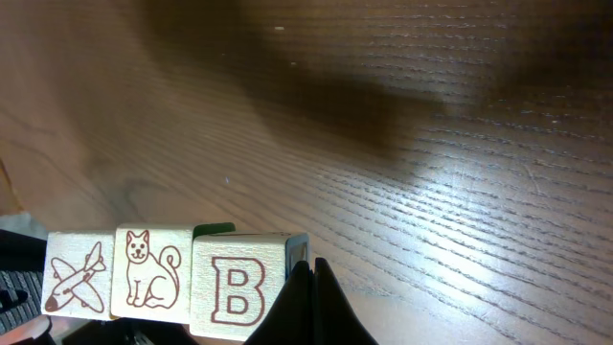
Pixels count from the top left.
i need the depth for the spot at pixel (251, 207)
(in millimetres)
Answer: ~206 millimetres.
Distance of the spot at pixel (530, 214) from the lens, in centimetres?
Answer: ~11.1 centimetres.
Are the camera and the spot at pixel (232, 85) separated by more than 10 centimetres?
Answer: Yes.
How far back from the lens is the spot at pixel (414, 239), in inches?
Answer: ~5.6 inches.
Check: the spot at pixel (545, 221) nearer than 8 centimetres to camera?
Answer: No.
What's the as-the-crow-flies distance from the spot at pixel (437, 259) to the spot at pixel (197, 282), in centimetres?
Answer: ~10.2 centimetres.
